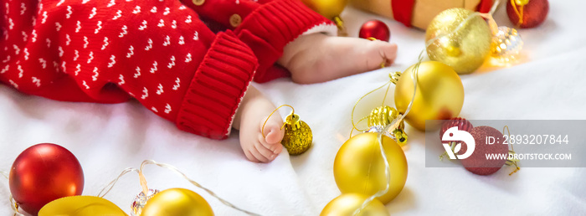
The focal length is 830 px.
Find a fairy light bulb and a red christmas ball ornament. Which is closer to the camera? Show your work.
Fairy light bulb: at (506, 44), depth ≈ 82.9 cm
Red christmas ball ornament: at (485, 149), depth ≈ 70.0 cm
Compare the depths: 70.0 < 82.9
Closer: red christmas ball ornament
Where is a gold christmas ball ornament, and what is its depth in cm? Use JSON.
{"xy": [370, 167], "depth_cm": 66.6}
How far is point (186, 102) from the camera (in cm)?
78.2
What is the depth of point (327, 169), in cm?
73.7
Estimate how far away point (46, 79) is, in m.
0.819
